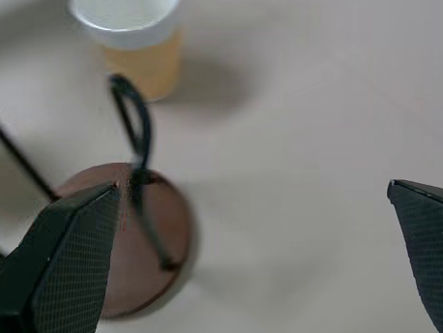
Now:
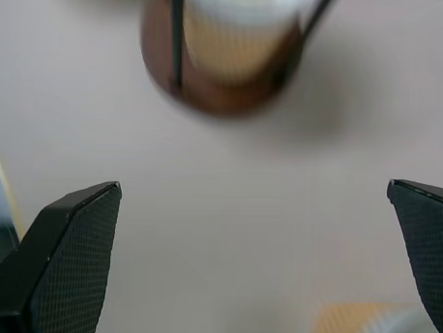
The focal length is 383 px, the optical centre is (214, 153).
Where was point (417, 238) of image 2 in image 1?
on the gripper
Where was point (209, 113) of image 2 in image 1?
[112, 323]
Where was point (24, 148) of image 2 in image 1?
out of view
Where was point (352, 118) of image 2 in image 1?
[258, 280]
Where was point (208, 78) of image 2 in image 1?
hidden
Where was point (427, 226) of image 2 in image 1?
on the gripper
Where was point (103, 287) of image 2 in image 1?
on the gripper
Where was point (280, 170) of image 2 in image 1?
out of view
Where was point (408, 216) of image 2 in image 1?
on the gripper
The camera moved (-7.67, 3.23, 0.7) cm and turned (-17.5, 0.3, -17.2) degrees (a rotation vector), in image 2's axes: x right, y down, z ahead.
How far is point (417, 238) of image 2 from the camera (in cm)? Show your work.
Same point in image 1: it moves with the camera, so can't triangulate
Estimated depth ~ 9.0 cm
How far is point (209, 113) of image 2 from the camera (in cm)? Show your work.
Same point in image 1: (112, 323)
Lens distortion: small
With the camera's turn undone = (112, 323) rotated by (17.5, -0.3, 17.2) degrees = (91, 164)
Shift in x = 91 - 209 = -118 px
Pixels from centre = 91 - 214 = -123 px
Depth = (focal length * move right - pixels from centre * move ahead) / shift = (383 * (-7.67) - (-123) * 0.7) / (-118) = (-2937.61 - (-86.1)) / (-118) = -2851.51 / (-118) = 24.2 cm
